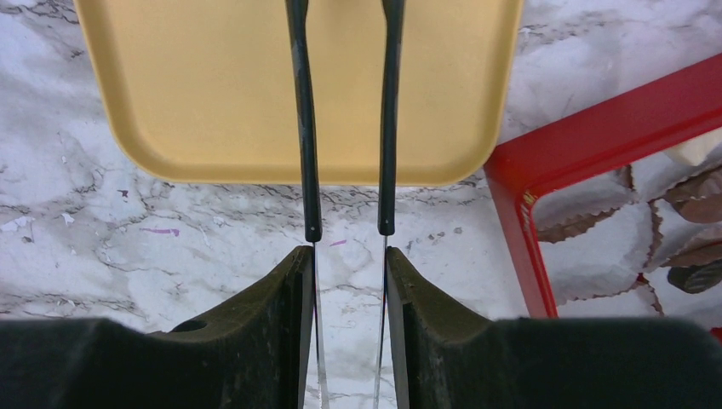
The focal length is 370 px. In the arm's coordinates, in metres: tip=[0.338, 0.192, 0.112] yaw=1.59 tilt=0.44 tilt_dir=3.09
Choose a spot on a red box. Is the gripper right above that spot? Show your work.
Red box: pixel (667, 111)
Going straight down, the gripper lands at: (350, 179)
Error right in the picture ≈ 0.161 m
Error up in the picture ≈ 0.045 m
Picture right, in the arm's axes = (cos(yaw), sin(yaw)) = (cos(1.59), sin(1.59)) = (-0.019, 1.000)
Picture up, in the arm's axes = (-sin(yaw), cos(yaw)) = (-1.000, -0.019)
Move = error right × picture right + error up × picture up = 0.161 × (-0.019, 1.000) + 0.045 × (-1.000, -0.019) = (-0.048, 0.160) m
Goal = tip + move = (0.338, 0.192) + (-0.048, 0.160) = (0.290, 0.352) m
Distance to move = √((-0.048)² + 0.160²) = 0.167 m
Lined up (within 0.02 m)? 0.167 ≥ 0.02, so no
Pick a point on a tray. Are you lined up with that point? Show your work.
Tray: pixel (191, 60)
Going straight down, the gripper lands at: (350, 179)
Error right in the picture ≈ -0.086 m
Error up in the picture ≈ 0.071 m
Picture right, in the arm's axes = (cos(yaw), sin(yaw)) = (cos(1.59), sin(1.59)) = (-0.019, 1.000)
Picture up, in the arm's axes = (-sin(yaw), cos(yaw)) = (-1.000, -0.019)
Move = error right × picture right + error up × picture up = -0.086 × (-0.019, 1.000) + 0.071 × (-1.000, -0.019) = (-0.069, -0.087) m
Goal = tip + move = (0.338, 0.192) + (-0.069, -0.087) = (0.269, 0.105) m
Distance to move = √((-0.069)² + (-0.087)²) = 0.111 m
Lined up (within 0.02 m)? 0.111 ≥ 0.02, so no
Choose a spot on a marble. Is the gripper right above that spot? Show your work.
Marble: pixel (131, 247)
Going straight down, the gripper lands at: (350, 179)
Error right in the picture ≈ -0.156 m
Error up in the picture ≈ -0.052 m
Picture right, in the arm's axes = (cos(yaw), sin(yaw)) = (cos(1.59), sin(1.59)) = (-0.019, 1.000)
Picture up, in the arm's axes = (-sin(yaw), cos(yaw)) = (-1.000, -0.019)
Move = error right × picture right + error up × picture up = -0.156 × (-0.019, 1.000) + (-0.052) × (-1.000, -0.019) = (0.055, -0.155) m
Goal = tip + move = (0.338, 0.192) + (0.055, -0.155) = (0.393, 0.037) m
Distance to move = √(0.055² + (-0.155)²) = 0.164 m
Lined up (within 0.02 m)? 0.164 ≥ 0.02, so no
